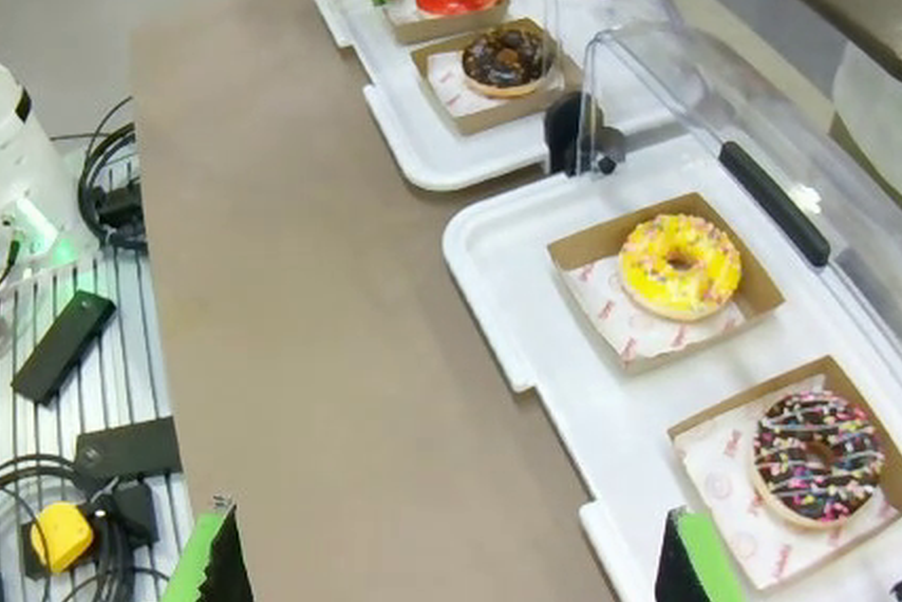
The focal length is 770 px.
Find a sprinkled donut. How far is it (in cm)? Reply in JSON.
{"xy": [818, 444], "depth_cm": 45.2}
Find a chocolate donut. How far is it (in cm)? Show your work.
Position in the image: (503, 64)
Opposite edges: (463, 62), (543, 62)
Apparent size = 543 - 463 = 80 px
Physical size ≈ 8.3 cm
Depth = focal length × physical size / apparent size = 770 × 8.3 / 80 = 79.9 cm
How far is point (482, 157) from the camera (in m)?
0.690
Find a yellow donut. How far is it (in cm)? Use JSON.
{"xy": [677, 260], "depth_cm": 57.3}
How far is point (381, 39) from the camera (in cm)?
84.7
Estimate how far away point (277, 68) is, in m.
0.859
